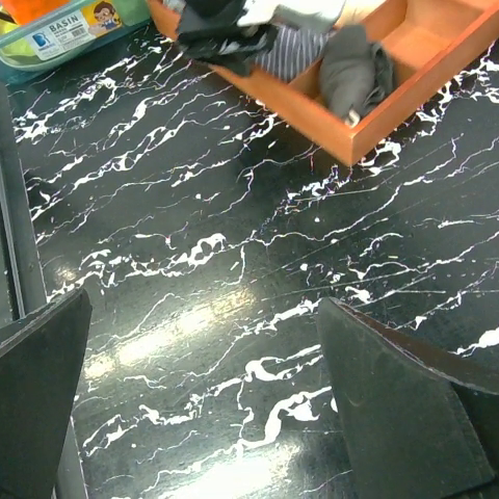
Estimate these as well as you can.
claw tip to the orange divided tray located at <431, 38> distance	439 mm
